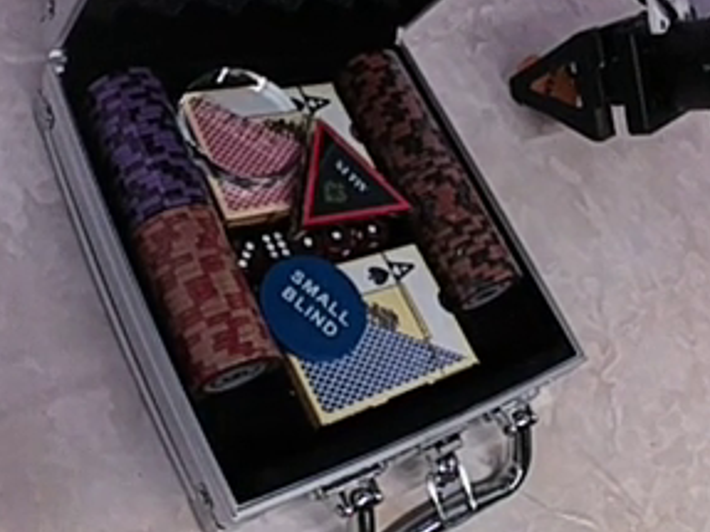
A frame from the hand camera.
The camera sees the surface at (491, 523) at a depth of 0.39m.
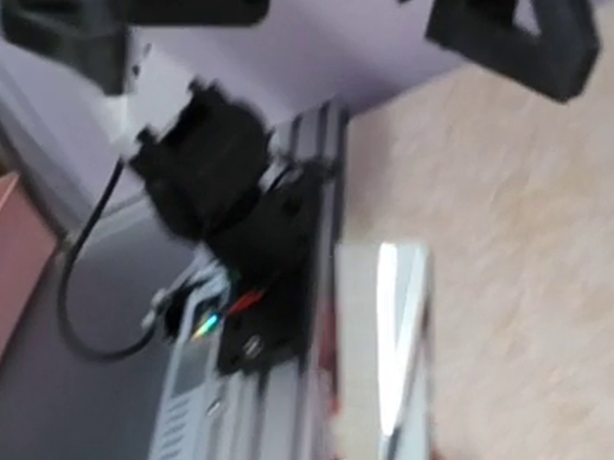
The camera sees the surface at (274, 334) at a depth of 0.59m.
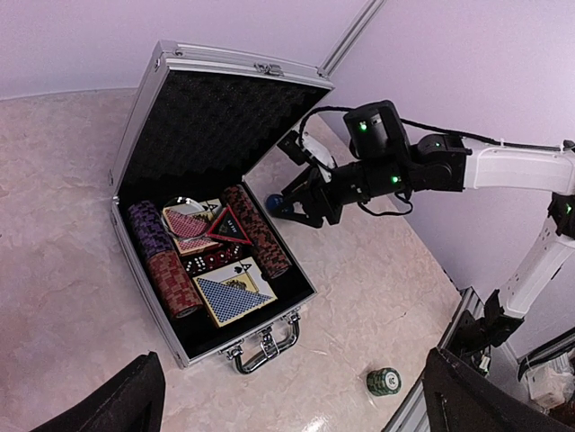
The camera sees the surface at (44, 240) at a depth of 0.29m.
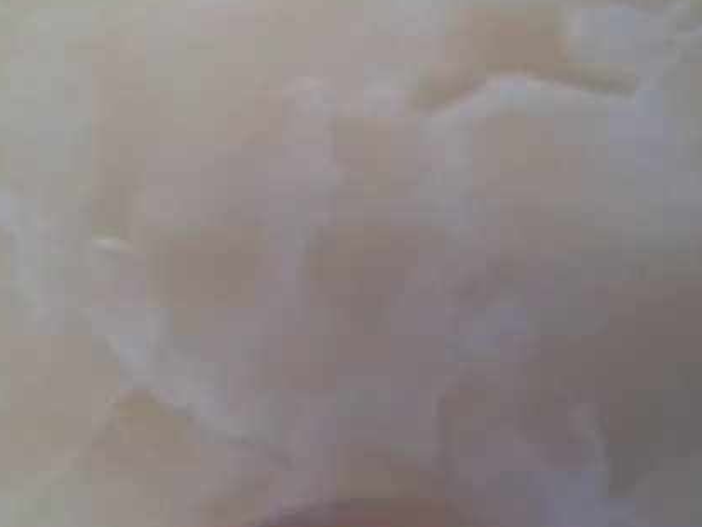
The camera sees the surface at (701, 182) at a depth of 0.11m.
